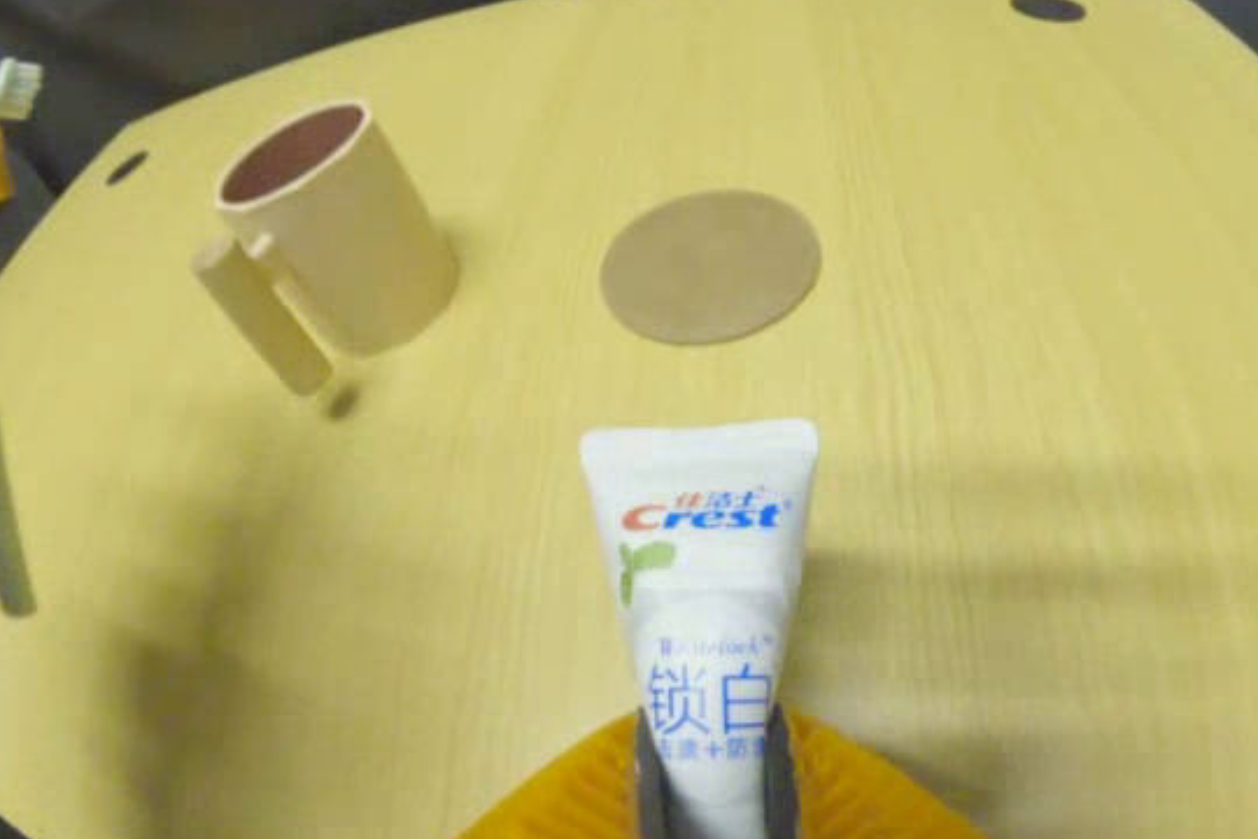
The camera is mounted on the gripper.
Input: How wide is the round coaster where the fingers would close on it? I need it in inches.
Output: about 3.6 inches
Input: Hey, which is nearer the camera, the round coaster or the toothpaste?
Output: the toothpaste
